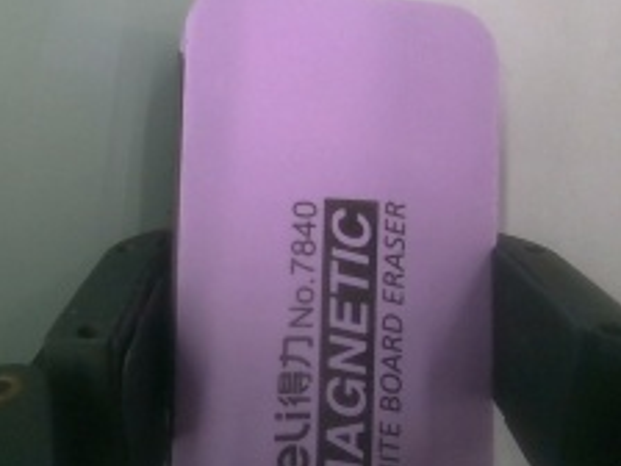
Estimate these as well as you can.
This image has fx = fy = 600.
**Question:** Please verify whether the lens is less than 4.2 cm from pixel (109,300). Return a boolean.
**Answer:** False

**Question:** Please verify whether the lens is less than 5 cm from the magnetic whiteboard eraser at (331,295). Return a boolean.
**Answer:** False

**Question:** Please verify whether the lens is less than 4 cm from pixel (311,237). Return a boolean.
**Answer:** False

